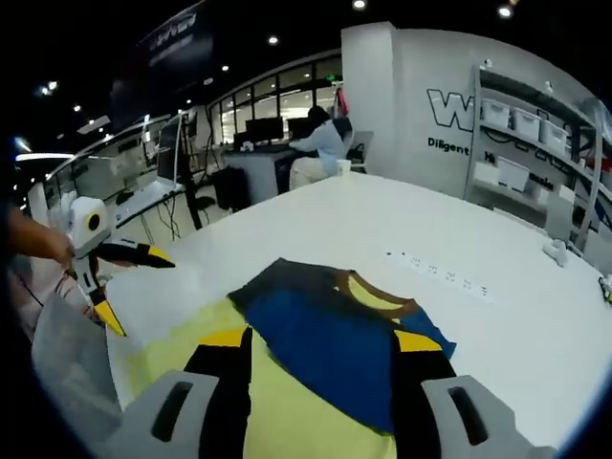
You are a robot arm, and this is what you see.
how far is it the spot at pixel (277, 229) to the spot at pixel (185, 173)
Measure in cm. approx. 46.8 centimetres
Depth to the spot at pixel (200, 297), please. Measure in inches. approx. 12.5 inches
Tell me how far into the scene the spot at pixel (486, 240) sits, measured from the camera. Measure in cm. approx. 45.0 centimetres
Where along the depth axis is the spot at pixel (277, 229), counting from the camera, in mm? approx. 524 millimetres
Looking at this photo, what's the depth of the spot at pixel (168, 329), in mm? approx. 248 millimetres
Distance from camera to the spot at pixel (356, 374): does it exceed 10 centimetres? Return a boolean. true
